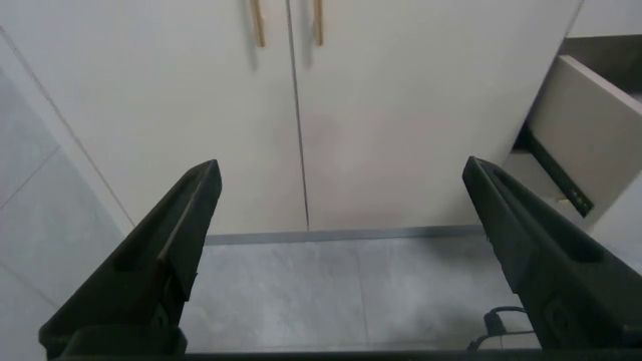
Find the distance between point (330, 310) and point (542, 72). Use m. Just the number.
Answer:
0.614
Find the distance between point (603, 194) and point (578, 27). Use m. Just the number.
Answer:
0.243
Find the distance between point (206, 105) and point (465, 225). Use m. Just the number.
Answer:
0.625
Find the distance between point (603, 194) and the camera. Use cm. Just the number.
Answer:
44.5
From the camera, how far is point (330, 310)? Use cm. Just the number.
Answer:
74.2
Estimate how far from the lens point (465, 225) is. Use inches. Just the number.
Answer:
30.3
